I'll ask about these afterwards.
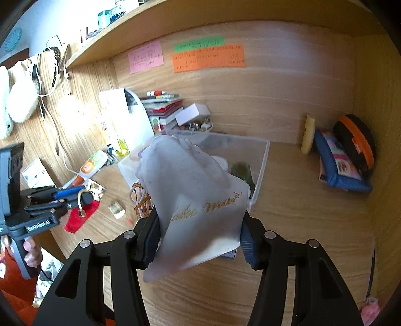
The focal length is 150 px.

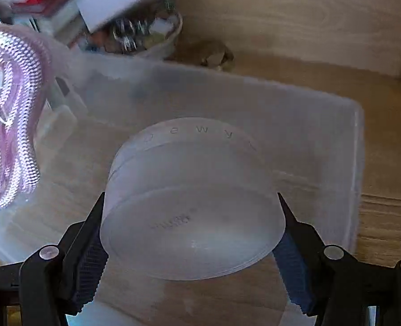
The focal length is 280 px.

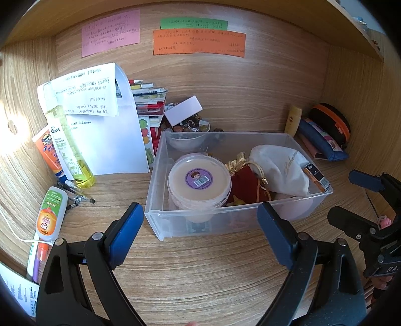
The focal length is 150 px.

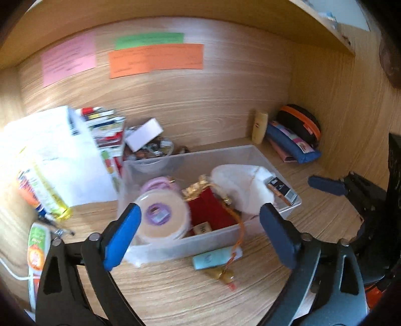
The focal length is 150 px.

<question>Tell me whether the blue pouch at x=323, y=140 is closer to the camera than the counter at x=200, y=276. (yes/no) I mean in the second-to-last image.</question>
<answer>no</answer>
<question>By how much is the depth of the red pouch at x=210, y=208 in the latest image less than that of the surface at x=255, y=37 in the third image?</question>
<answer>1.7 in</answer>
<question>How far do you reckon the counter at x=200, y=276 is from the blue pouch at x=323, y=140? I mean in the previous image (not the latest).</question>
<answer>~15.9 in</answer>
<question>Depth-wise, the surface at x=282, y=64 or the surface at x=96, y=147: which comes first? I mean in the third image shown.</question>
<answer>the surface at x=96, y=147</answer>
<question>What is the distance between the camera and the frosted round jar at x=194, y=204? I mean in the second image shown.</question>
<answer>~3.1 in</answer>
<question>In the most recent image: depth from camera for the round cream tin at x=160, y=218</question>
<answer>~6.1 in</answer>
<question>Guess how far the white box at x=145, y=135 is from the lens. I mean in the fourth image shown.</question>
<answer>~11.1 in</answer>
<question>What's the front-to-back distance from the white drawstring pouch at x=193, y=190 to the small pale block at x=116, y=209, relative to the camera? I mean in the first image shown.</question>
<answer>~7.0 in</answer>
